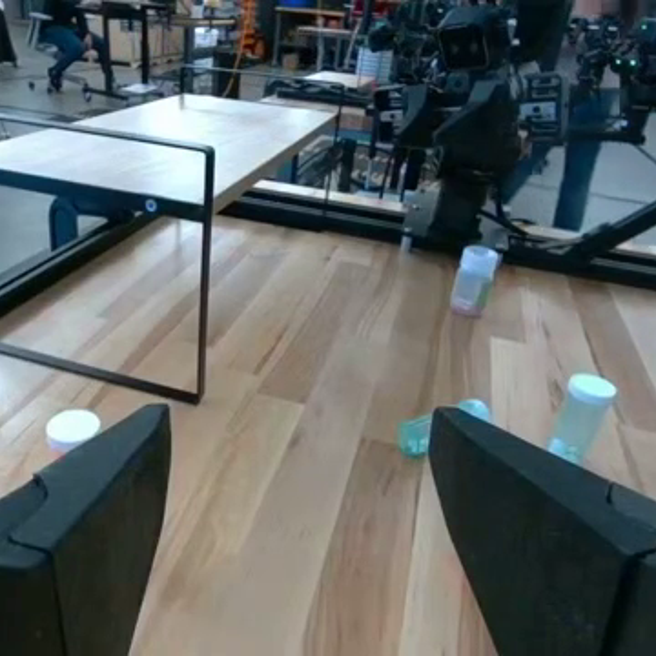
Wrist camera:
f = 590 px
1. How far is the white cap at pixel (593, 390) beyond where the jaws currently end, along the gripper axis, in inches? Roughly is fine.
Roughly 9 in.
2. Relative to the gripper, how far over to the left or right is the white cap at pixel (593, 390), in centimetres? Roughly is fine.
19 cm to the right, roughly.
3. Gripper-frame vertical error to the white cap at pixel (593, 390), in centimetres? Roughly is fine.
It's 10 cm down.
